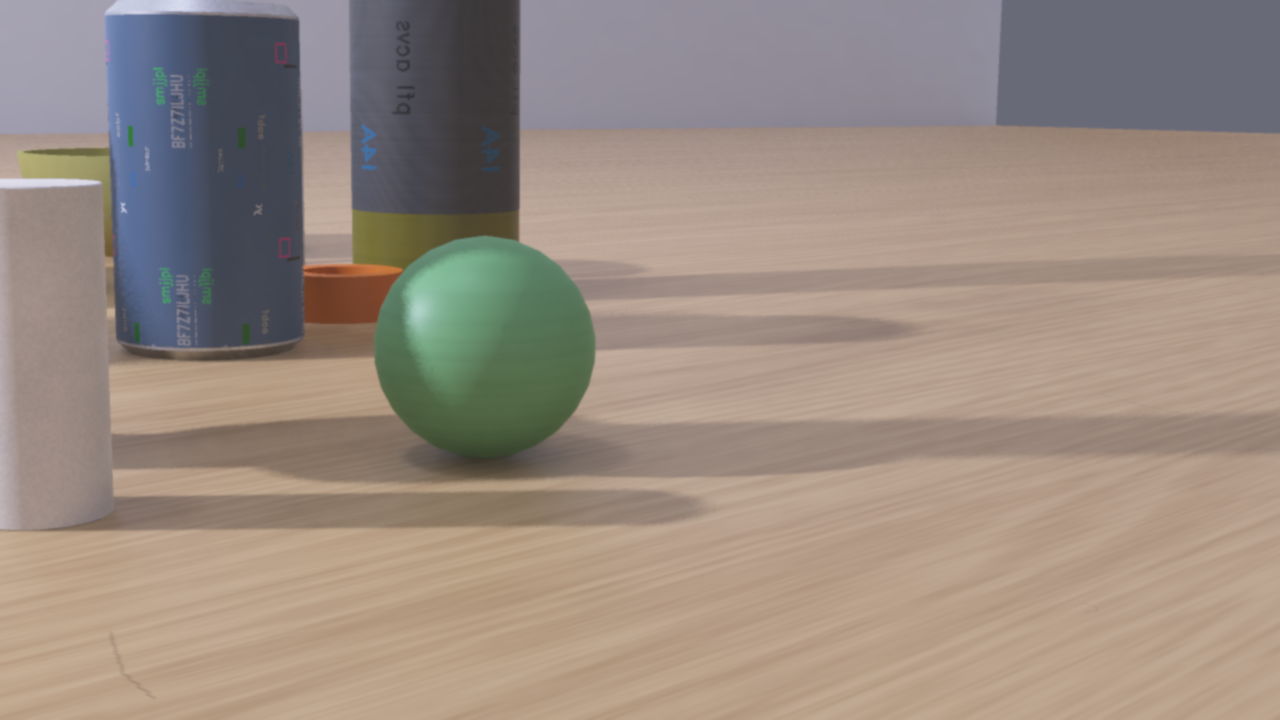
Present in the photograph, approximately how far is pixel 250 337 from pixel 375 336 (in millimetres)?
171

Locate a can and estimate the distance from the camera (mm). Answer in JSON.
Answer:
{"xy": [205, 178], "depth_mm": 565}

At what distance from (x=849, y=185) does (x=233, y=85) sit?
123.7cm

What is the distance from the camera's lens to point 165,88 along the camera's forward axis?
0.56 metres

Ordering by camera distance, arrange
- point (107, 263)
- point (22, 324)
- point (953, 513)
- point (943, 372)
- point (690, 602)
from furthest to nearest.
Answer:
point (107, 263) → point (943, 372) → point (953, 513) → point (22, 324) → point (690, 602)

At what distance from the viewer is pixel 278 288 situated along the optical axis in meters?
0.59

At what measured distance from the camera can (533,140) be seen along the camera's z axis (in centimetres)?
312.2

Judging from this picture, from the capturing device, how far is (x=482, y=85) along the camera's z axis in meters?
0.73

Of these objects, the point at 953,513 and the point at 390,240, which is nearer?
the point at 953,513

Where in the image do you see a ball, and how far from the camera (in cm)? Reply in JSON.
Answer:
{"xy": [484, 347], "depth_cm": 40.3}

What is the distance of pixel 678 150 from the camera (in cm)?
270.6

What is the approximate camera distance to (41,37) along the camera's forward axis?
10.072ft

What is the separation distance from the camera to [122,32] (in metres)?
0.56

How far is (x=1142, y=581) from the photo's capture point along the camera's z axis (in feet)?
1.08

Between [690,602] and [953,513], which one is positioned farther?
[953,513]

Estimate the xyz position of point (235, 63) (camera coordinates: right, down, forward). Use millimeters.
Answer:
(-136, -100, 563)

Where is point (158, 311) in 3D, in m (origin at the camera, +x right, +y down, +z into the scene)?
(-0.165, -0.017, 0.573)

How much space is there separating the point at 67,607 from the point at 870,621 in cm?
14.6

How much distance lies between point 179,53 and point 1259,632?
39.9 centimetres
